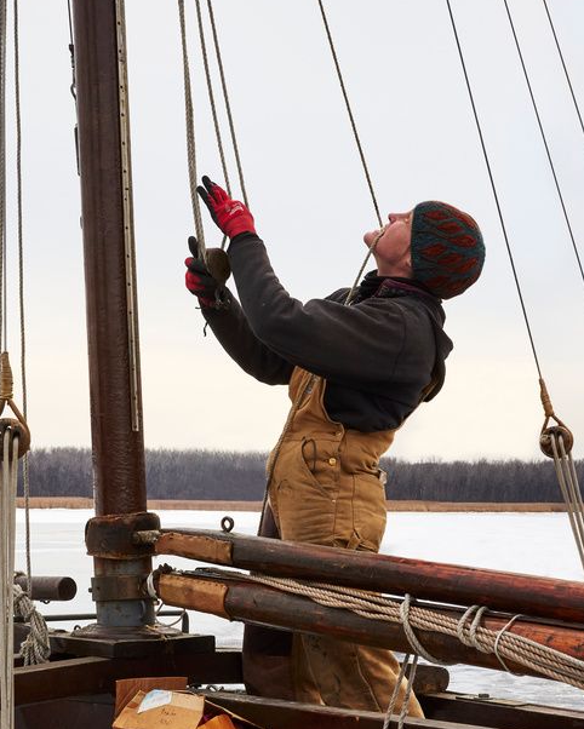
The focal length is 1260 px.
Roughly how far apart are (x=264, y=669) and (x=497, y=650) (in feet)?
3.30

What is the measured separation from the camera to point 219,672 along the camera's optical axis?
320 cm

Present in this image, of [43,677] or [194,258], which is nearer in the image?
[43,677]

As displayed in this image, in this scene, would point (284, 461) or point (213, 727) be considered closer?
point (213, 727)

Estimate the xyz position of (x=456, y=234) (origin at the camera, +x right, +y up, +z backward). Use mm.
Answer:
(408, 324, -3157)

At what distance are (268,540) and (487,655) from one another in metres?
0.58

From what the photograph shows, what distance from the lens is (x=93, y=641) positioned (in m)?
3.05

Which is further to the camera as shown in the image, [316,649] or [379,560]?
[316,649]

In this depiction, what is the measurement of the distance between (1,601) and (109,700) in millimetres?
784

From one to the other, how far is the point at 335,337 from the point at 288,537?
51 cm

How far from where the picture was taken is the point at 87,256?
10.9 ft

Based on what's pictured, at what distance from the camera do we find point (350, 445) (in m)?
3.04

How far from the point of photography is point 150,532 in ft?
10.3

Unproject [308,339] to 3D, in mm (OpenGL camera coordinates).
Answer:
(37, 56, -2846)

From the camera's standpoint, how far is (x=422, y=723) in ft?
7.71

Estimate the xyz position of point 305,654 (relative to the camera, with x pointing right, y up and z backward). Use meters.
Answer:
(0.03, -0.70, -3.00)

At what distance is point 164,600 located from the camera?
9.50 feet

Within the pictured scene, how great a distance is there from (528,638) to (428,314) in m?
1.15

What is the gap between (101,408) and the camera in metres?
3.26

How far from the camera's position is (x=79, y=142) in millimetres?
3404

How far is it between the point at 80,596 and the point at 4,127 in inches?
353
